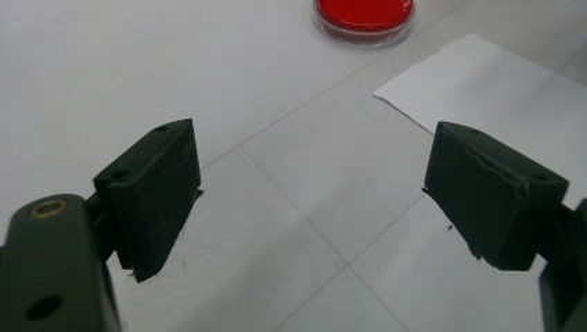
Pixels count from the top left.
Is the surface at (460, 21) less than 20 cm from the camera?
no
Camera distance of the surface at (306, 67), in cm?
21.9 cm
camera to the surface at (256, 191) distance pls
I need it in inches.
6.5 in
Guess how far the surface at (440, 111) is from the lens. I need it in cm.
19.3 cm
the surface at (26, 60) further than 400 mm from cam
no
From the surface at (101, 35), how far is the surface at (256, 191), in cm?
20.1 cm
